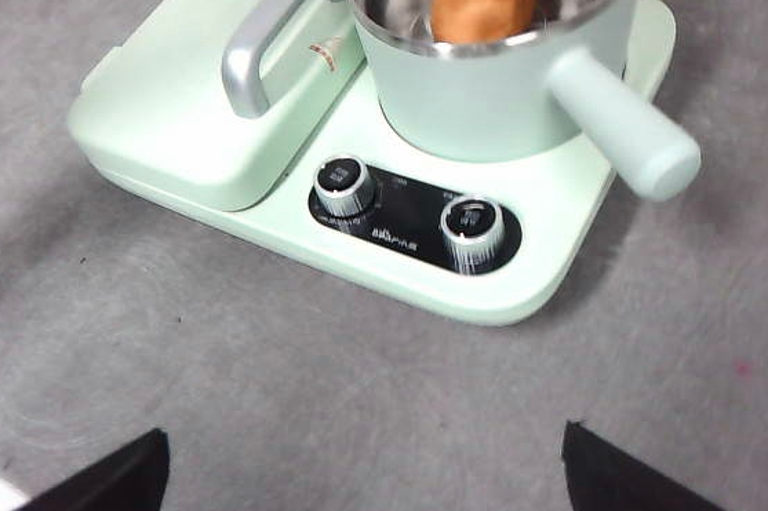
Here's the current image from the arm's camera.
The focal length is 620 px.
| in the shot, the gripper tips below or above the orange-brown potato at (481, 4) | Below |
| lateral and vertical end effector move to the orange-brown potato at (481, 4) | Right: 2.4 inches and up: 3.8 inches |
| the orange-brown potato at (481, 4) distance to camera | 12.9 inches |
